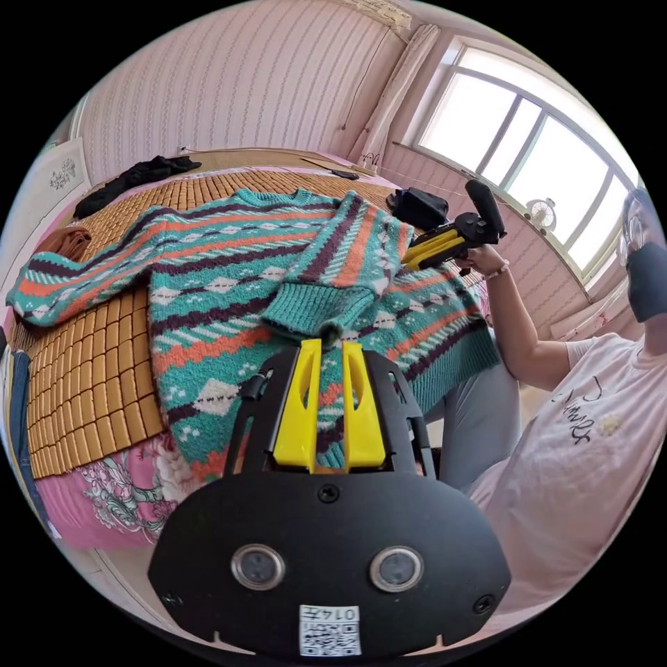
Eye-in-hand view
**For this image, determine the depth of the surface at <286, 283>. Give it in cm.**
Somewhere near 26.9 centimeters.

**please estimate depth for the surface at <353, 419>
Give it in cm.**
I'd say 7.5 centimeters.

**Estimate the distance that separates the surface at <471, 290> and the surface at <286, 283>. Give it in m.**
Roughly 0.584 meters in a straight line.

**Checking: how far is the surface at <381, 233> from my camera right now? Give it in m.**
Somewhere near 0.455 meters.

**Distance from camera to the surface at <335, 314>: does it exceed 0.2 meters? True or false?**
true

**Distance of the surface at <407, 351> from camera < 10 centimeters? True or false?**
false

